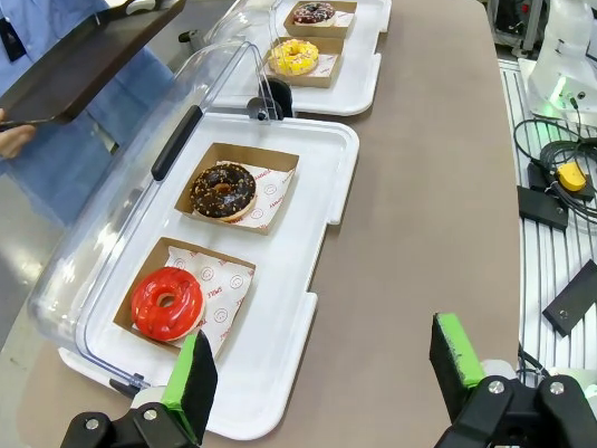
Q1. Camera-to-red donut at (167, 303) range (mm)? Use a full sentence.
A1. In camera coordinates, the red donut at (167, 303) has a depth of 459 millimeters.

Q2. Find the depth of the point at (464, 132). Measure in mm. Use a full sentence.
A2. The point at (464, 132) has a depth from the camera of 605 millimeters.

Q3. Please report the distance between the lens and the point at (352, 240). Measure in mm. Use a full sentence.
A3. Measured from the camera, the point at (352, 240) is 517 millimeters away.

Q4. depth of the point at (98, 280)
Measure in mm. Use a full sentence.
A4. The estimated depth of the point at (98, 280) from the camera is 302 millimeters.

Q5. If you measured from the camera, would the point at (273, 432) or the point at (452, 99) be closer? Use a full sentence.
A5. Out of the point at (273, 432) and the point at (452, 99), closest to the camera is the point at (273, 432).

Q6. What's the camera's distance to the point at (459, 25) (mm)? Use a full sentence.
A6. The point at (459, 25) is at a depth of 798 millimeters.

